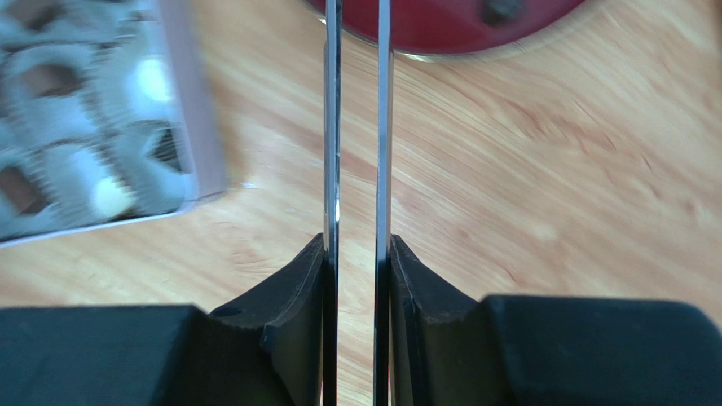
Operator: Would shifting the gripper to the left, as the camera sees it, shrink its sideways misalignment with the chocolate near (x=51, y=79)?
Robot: yes
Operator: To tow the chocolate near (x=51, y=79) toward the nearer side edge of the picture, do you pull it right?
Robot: no
